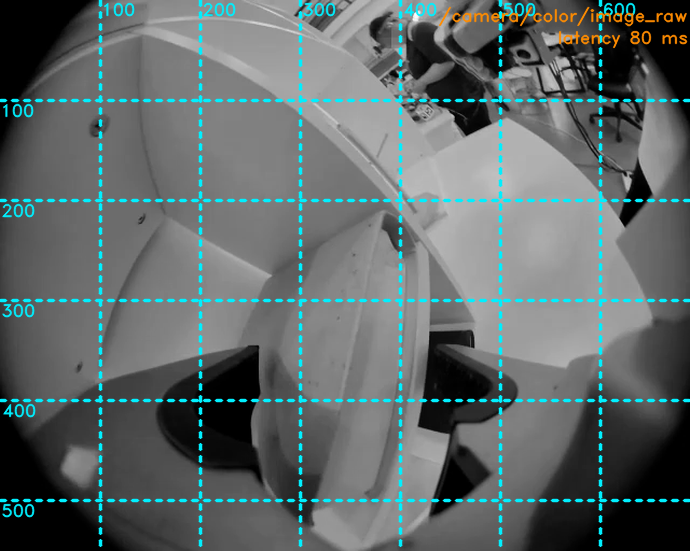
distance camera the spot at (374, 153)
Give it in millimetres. 603 mm, roughly.
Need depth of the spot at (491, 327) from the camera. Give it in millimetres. The spot at (491, 327) sits about 222 mm away.
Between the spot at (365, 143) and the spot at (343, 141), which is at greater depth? The spot at (365, 143).
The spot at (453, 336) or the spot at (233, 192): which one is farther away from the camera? It would be the spot at (453, 336).
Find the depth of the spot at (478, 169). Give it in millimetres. The spot at (478, 169) sits about 369 mm away.
